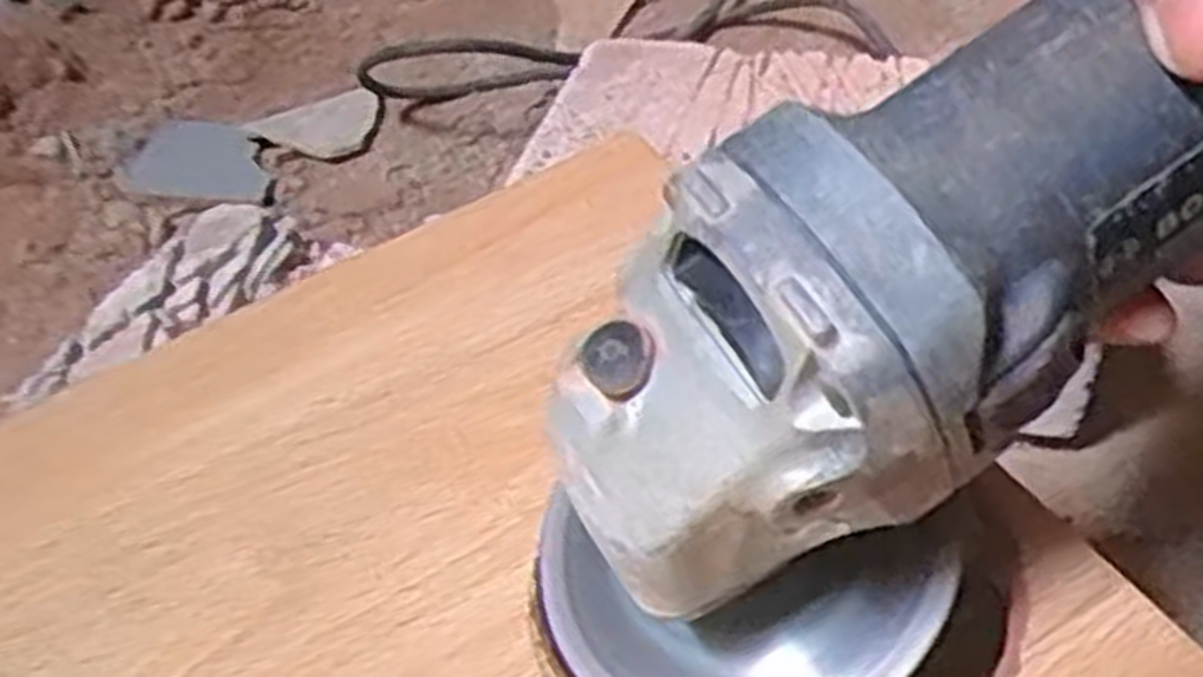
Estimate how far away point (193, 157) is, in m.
0.592
